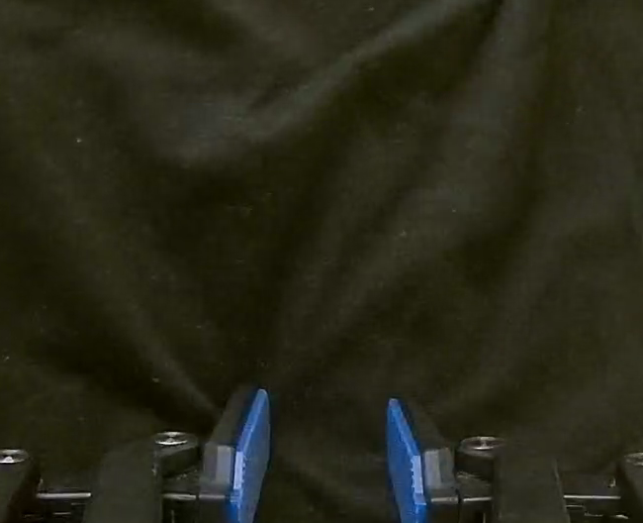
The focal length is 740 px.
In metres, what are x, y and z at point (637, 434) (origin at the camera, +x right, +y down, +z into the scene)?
(0.098, 0.054, 0.211)

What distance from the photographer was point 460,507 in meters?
0.103

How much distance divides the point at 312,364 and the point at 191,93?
0.065 m

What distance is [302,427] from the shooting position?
0.528 feet

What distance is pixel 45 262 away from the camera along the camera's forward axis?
0.138m

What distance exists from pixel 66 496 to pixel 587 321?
0.161 meters

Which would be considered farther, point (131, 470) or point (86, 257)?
point (86, 257)

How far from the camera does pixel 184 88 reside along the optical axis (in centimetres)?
15.7

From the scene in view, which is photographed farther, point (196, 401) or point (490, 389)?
point (490, 389)

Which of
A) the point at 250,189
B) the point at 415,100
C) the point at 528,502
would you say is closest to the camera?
the point at 528,502

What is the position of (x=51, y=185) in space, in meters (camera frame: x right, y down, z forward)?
(-0.054, -0.015, 0.141)

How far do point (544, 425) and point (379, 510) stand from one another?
58 mm

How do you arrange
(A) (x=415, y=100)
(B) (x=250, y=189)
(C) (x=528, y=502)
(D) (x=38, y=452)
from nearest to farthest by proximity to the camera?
(C) (x=528, y=502), (D) (x=38, y=452), (B) (x=250, y=189), (A) (x=415, y=100)

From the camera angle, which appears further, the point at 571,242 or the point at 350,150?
the point at 571,242

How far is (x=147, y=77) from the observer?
15.4 cm

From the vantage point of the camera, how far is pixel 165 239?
15.2 cm

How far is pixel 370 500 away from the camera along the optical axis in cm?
16.4

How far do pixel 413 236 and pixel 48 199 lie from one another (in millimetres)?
87

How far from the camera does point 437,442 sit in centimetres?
12.0

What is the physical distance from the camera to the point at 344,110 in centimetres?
17.5

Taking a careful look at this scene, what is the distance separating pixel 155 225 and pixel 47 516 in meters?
0.072

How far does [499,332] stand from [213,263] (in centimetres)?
8.0

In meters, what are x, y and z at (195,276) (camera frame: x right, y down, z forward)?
(-0.026, 0.003, 0.154)
